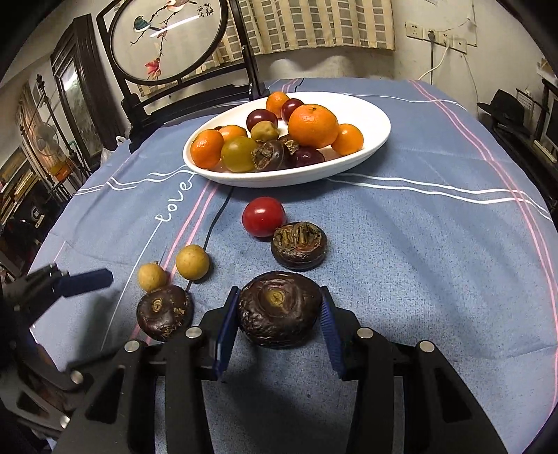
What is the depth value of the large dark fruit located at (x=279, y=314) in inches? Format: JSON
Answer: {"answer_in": 3.9}
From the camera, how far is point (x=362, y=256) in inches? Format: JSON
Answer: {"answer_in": 5.4}
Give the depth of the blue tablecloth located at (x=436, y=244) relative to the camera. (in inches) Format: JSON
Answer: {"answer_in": 5.0}
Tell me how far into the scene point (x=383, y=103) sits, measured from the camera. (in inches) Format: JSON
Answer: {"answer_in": 12.2}
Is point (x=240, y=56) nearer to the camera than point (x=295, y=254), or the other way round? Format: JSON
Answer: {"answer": "point (x=295, y=254)"}
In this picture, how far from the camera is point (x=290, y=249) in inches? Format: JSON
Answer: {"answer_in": 5.3}
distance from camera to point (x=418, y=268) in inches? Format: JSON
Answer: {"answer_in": 4.7}
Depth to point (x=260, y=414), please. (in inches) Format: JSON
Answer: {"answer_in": 3.4}
